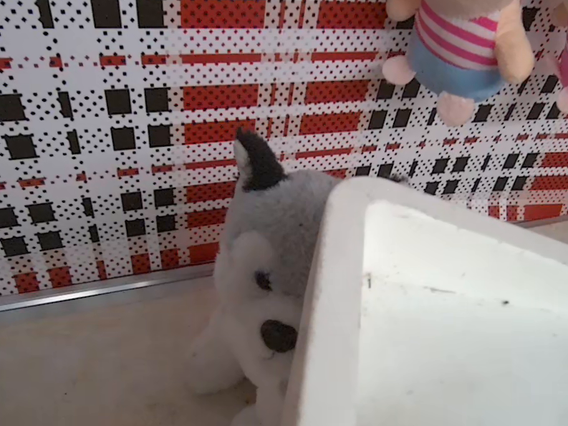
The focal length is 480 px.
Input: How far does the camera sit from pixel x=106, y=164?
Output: 43.7 cm
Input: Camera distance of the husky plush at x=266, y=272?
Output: 27.3 cm
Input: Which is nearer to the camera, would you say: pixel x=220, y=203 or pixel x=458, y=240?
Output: pixel x=458, y=240
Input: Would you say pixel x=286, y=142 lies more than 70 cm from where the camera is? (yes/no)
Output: no
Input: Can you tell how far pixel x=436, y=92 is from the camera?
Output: 39.5 cm
